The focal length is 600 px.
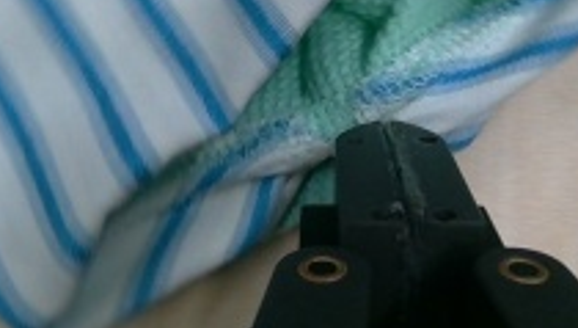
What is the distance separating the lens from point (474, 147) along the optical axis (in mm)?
119

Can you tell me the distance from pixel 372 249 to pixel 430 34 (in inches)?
1.84

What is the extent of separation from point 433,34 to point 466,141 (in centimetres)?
2.2

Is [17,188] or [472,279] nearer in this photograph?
[472,279]

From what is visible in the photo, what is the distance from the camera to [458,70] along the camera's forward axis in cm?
10.2

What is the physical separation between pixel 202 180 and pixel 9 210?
0.039 metres

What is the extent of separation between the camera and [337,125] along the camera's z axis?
9.9 cm

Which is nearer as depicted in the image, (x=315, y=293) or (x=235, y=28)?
(x=315, y=293)

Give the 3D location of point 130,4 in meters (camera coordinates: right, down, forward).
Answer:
(-0.025, -0.026, 0.097)

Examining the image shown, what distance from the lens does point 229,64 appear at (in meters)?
0.097

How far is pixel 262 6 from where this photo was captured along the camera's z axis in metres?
0.095

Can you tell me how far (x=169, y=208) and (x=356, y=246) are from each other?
0.112ft

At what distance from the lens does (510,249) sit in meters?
0.074

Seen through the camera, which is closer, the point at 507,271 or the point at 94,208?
the point at 507,271

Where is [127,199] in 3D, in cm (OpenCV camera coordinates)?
(-2.5, 0.5, 9.4)

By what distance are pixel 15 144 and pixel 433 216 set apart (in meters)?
0.078

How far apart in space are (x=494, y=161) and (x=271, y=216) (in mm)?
54

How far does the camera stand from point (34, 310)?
0.109 meters

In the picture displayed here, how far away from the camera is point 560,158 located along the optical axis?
125mm

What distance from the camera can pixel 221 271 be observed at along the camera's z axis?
9.6cm

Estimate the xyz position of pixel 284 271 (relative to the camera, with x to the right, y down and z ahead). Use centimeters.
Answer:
(0.0, 1.3, 7.2)
